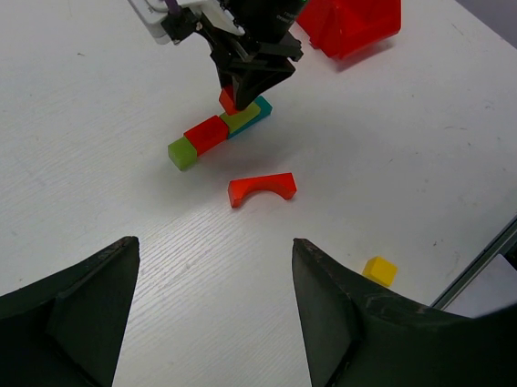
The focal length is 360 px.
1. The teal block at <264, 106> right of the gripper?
Yes
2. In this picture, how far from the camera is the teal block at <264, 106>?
0.470 metres
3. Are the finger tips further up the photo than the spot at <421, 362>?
Yes
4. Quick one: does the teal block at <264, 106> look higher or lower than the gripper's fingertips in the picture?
Higher
